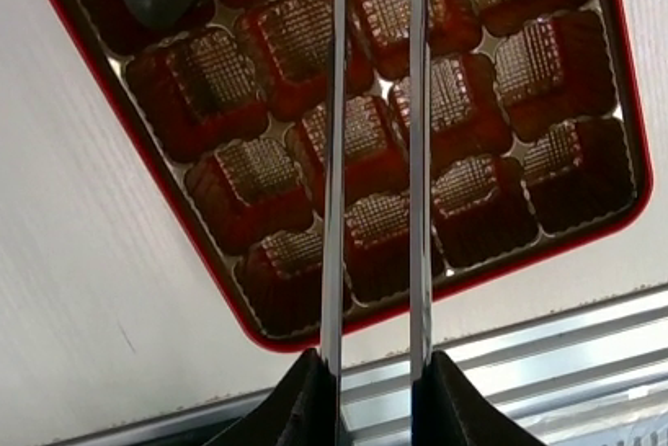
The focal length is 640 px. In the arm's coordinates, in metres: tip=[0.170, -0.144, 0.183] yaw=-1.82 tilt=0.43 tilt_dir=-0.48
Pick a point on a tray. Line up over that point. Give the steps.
Tray: pixel (541, 169)
Going straight down, the gripper lands at: (342, 175)
Error right in the picture ≈ 0.090 m
Error up in the picture ≈ 0.001 m
Picture right, in the arm's axes = (cos(yaw), sin(yaw)) = (cos(-1.82), sin(-1.82)) = (-0.247, -0.969)
Picture up, in the arm's axes = (-sin(yaw), cos(yaw)) = (0.969, -0.247)
Move = error right * picture right + error up * picture up = 0.090 * (-0.247, -0.969) + 0.001 * (0.969, -0.247) = (-0.021, -0.087) m
Goal = tip + move = (0.170, -0.144) + (-0.021, -0.087) = (0.149, -0.231) m
Distance to move = sqrt((-0.021)^2 + (-0.087)^2) = 0.089 m
Lined up already (within 0.02 m)? 0.089 >= 0.02, so no
